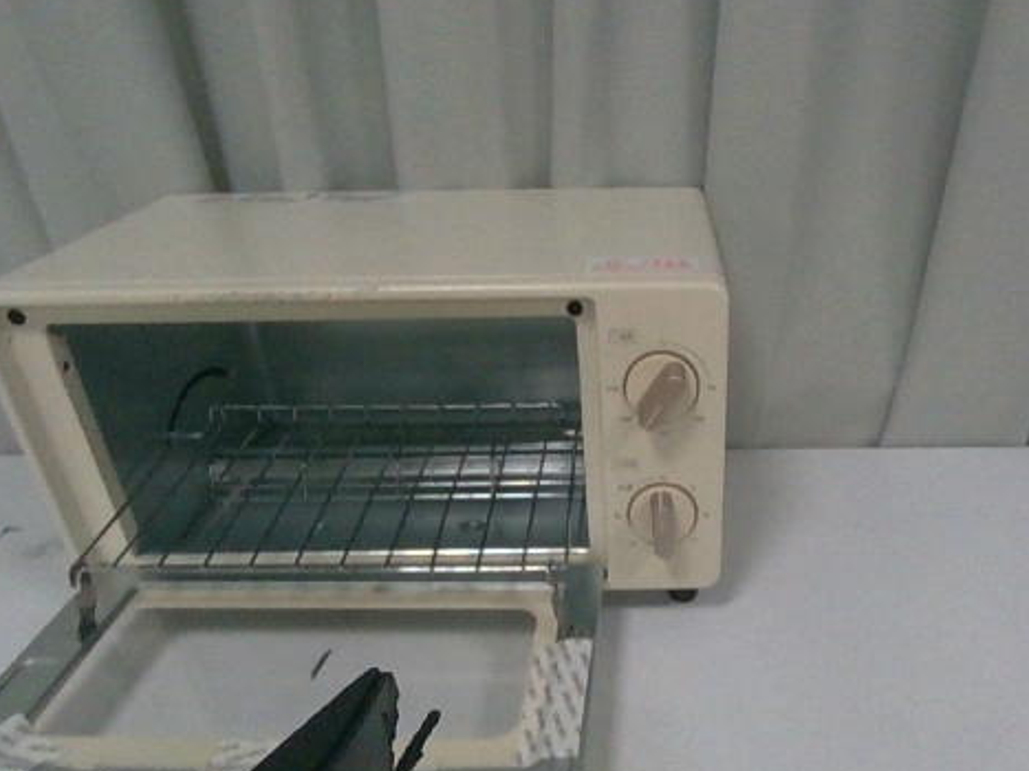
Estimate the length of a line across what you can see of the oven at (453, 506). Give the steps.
True size ≈ 34.8 cm
Opposite edges: (53, 506), (721, 506)
Size in the image = 721 − 53 = 668 px
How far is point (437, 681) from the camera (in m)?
0.451
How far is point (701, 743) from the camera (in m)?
0.438
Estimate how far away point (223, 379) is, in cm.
55.7
